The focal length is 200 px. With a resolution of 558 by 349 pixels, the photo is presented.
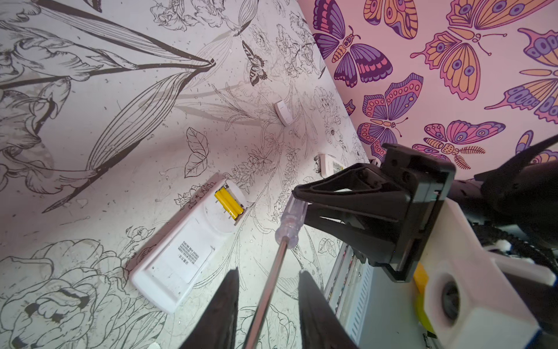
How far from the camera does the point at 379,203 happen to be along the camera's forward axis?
0.472 feet

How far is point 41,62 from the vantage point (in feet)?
0.592

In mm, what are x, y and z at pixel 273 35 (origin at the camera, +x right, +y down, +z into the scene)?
(14, -302, 470)

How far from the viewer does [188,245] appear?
0.212 m

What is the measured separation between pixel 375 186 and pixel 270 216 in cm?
19.2

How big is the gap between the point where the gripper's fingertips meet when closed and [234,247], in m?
0.184

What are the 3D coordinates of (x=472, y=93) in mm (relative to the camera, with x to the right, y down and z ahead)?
(559, -196, 535)

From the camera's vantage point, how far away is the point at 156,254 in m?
0.191

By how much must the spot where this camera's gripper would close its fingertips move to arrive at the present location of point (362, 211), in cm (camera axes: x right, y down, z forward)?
(7.3, -2.2, 5.4)

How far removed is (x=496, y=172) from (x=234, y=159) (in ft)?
0.914

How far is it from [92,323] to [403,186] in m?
0.271

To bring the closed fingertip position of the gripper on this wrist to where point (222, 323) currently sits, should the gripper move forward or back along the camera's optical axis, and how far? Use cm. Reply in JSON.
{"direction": "back", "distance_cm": 2.8}

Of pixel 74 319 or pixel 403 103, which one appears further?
pixel 403 103

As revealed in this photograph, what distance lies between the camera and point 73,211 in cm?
17.1

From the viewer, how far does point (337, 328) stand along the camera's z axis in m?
0.061

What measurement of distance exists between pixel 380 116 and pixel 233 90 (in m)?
0.569

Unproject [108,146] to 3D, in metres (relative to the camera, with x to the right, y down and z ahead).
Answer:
(-0.162, -0.023, 0.200)

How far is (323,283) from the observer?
1.216ft

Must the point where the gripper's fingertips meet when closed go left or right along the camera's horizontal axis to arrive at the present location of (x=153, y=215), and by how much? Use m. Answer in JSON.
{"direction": "left", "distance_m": 0.122}

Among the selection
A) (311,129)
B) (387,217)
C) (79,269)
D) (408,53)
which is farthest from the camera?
(408,53)

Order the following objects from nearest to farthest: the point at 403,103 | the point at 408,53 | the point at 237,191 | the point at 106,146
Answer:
the point at 106,146
the point at 237,191
the point at 408,53
the point at 403,103

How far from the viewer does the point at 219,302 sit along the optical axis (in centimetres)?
7.3

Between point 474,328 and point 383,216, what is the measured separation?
70mm

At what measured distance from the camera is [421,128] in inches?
24.91

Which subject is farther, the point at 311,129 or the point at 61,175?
the point at 311,129

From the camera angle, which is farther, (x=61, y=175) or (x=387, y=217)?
(x=61, y=175)

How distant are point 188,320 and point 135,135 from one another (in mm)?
197
